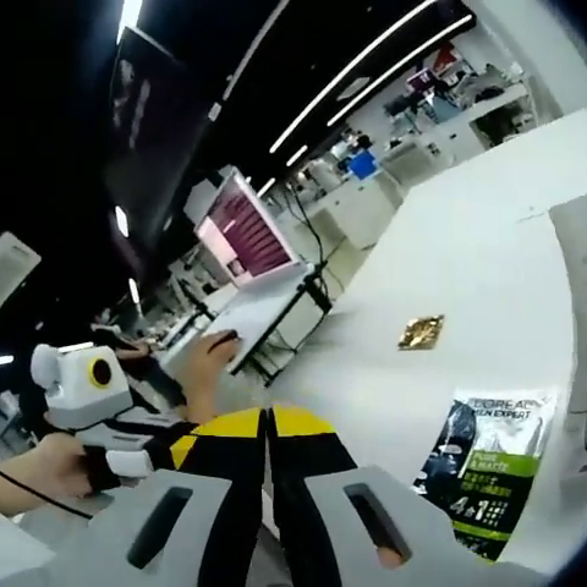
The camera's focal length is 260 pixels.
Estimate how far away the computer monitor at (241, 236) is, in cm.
62.5
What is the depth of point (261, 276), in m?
0.65
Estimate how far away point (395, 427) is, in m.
0.24
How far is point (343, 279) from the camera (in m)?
2.69
